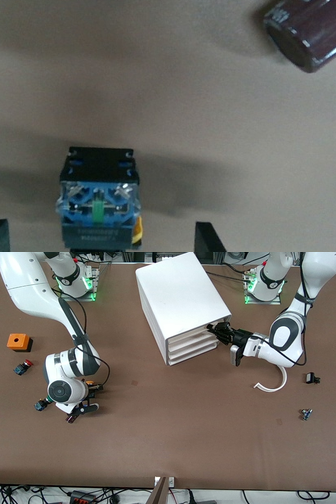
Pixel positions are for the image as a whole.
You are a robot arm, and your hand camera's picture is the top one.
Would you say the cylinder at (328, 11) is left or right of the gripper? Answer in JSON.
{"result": "right"}
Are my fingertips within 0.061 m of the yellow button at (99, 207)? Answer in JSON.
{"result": true}
